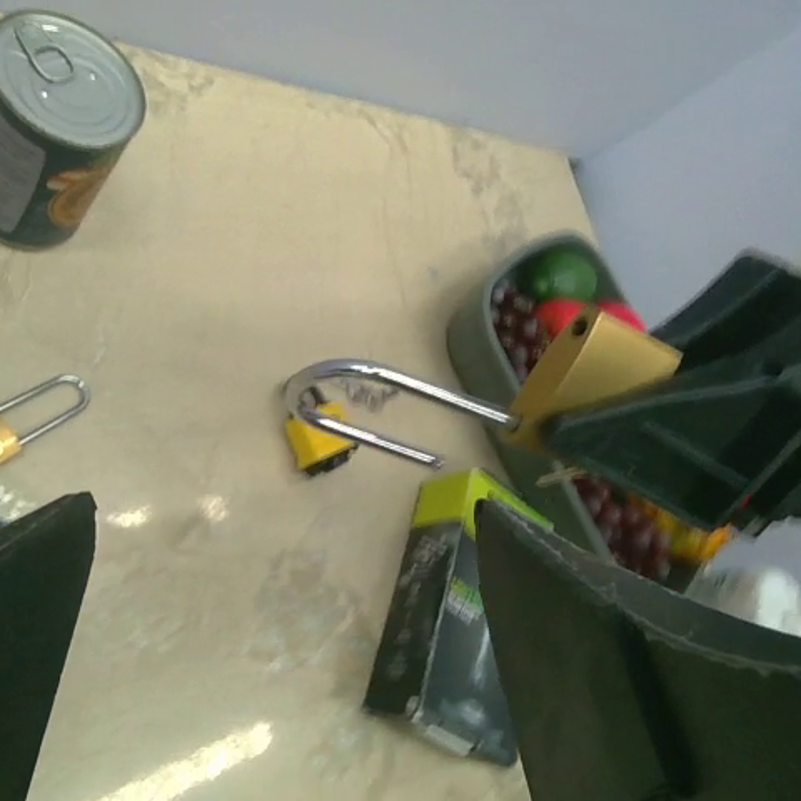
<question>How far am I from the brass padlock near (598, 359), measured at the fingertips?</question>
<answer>Approx. 14.1cm.</answer>
